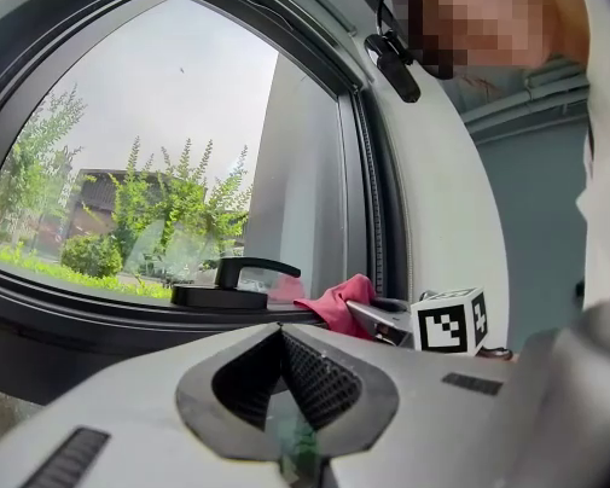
Give the depth of the spot at x=370, y=308 relative to the camera. (in cm)
Answer: 26.9 centimetres
Give the depth of the spot at x=422, y=196 relative to the camera. (in cm)
Answer: 43.8 centimetres
Give the depth of the spot at x=424, y=342 relative to the camera. (in cm)
Answer: 17.7 centimetres
Give the depth of the spot at x=324, y=348 relative to the camera. (in cm)
Answer: 8.0 centimetres
